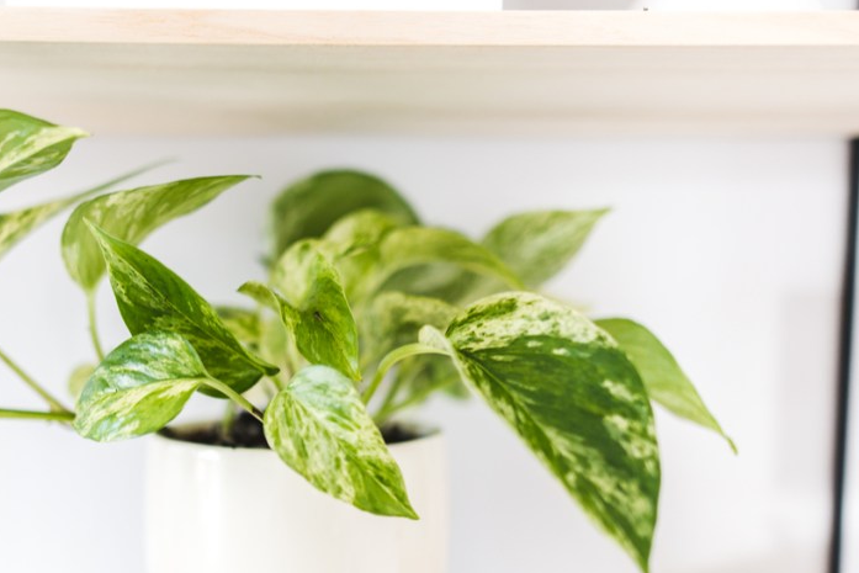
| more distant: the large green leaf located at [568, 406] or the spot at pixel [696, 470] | The spot at pixel [696, 470]. |
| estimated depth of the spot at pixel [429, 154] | 77.4 cm. |
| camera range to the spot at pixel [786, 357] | 79.2 cm. |
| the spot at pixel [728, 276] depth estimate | 78.6 cm. |
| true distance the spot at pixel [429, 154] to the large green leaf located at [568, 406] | 34.1 cm. |
